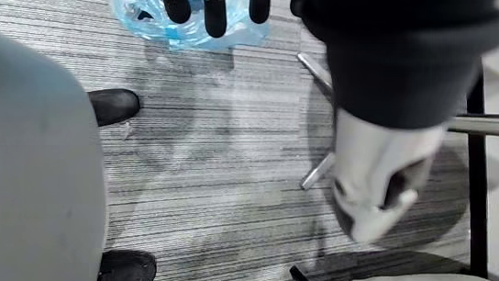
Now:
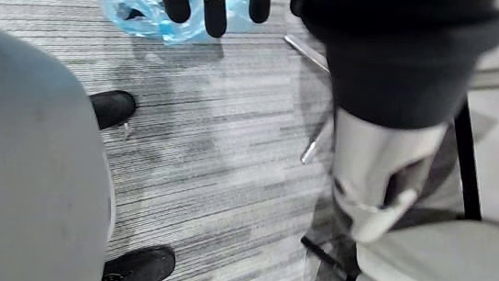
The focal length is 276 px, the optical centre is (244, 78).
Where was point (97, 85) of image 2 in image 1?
[105, 81]
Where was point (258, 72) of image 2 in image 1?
[266, 87]
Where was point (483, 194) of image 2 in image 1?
[493, 246]
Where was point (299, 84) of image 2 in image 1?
[308, 104]
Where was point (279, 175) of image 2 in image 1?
[276, 197]
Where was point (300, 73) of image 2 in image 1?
[310, 94]
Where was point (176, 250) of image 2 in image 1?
[159, 260]
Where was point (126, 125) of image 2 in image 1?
[127, 124]
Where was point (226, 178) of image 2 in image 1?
[221, 192]
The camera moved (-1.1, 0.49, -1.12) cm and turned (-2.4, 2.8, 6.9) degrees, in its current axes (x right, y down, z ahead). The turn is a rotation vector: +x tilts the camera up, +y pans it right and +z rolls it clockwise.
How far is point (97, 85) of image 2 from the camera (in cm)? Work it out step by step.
Match in image 1: (105, 81)
Lens distortion: small
Corrected for the turn = (105, 81) rotated by (2.4, -2.8, -6.9) degrees = (89, 87)
Disparity in x = 89 - 97 = -8 px, too small to triangulate
Depth ≈ 51.4 cm
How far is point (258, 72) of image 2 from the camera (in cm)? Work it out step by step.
Match in image 1: (266, 87)
Lens distortion: small
Corrected for the turn = (266, 87) rotated by (2.4, -2.8, -6.9) degrees = (253, 74)
Disparity in x = 253 - 258 = -5 px, too small to triangulate
Depth ≈ 65.3 cm
